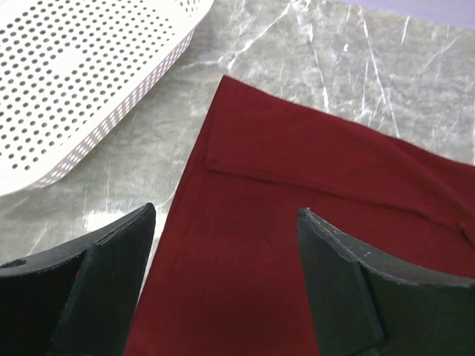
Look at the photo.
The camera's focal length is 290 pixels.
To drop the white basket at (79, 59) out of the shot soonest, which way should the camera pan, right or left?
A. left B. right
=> B
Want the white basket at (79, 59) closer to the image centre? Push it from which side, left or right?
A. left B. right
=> A
